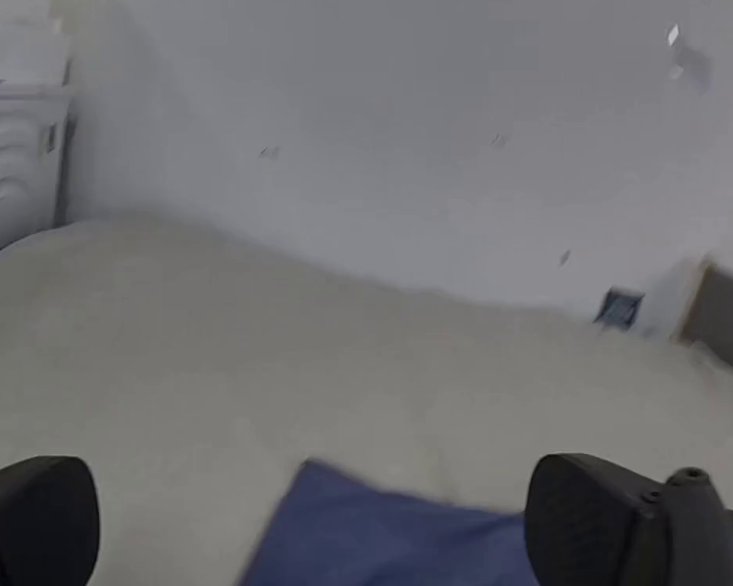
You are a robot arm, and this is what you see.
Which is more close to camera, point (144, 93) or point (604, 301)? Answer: Point (144, 93)
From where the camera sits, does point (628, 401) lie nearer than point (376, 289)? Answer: Yes
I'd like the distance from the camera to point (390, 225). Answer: Approx. 1.294 m
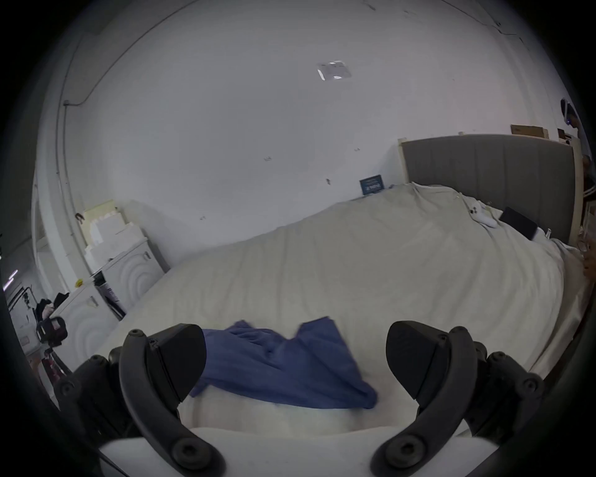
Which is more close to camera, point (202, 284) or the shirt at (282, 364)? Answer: The shirt at (282, 364)
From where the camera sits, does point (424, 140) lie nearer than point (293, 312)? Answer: No
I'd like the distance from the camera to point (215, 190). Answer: Approx. 1.176 m
